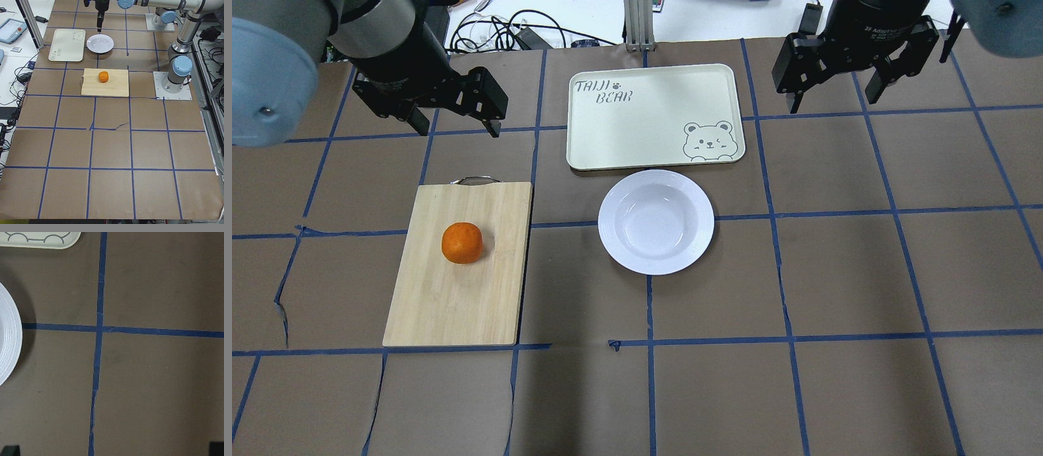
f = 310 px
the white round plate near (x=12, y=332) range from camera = 18 inches
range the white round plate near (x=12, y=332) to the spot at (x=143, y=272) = 9 inches
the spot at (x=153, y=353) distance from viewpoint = 20 inches
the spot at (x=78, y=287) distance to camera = 19 inches
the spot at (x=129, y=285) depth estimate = 20 inches
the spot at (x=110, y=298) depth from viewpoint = 20 inches
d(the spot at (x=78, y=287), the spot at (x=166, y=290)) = 6 inches
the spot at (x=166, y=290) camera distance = 20 inches
